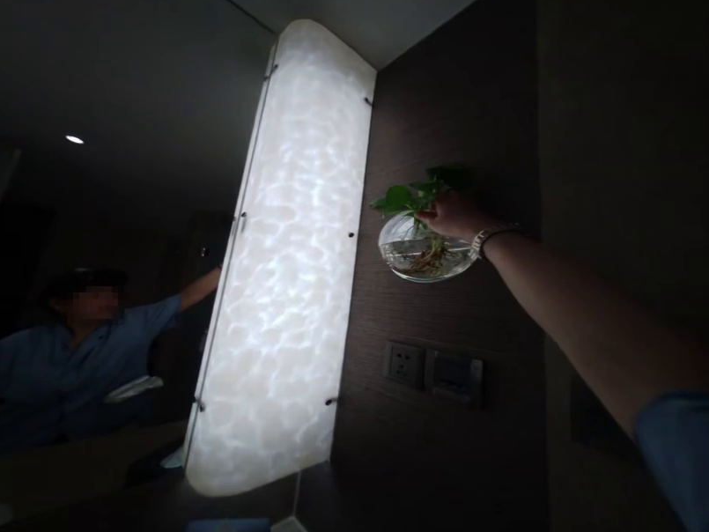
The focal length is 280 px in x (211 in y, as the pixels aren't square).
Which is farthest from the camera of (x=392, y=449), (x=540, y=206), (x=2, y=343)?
(x=2, y=343)

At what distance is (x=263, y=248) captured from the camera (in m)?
0.515

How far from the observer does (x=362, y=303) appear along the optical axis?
2.010 feet

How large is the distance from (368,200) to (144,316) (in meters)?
0.927

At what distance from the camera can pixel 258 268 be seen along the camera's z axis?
507 millimetres

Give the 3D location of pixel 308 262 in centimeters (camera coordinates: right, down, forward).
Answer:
(-9.6, -1.1, 56.8)

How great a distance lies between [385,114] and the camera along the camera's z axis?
0.715 meters

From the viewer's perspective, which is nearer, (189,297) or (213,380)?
(213,380)

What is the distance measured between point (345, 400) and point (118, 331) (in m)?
0.815

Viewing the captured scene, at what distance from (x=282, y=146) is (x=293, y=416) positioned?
0.707 meters

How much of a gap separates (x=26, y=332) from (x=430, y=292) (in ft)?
3.825

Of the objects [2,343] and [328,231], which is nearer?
[328,231]

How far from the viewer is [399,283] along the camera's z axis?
55.7cm

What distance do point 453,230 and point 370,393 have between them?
1.401 feet

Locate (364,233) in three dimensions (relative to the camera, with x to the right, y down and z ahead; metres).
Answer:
(0.021, -0.106, 0.679)

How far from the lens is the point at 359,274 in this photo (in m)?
0.648

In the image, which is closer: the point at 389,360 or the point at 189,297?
the point at 389,360

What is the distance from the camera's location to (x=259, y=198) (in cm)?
54.5

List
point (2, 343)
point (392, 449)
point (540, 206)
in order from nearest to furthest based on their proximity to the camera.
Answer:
1. point (540, 206)
2. point (392, 449)
3. point (2, 343)

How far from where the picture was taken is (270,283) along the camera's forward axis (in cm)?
50.8

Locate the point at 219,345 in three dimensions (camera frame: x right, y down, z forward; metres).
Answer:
(-0.250, 0.196, 0.494)

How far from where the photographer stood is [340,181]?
648 millimetres

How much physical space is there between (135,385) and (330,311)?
0.838 metres
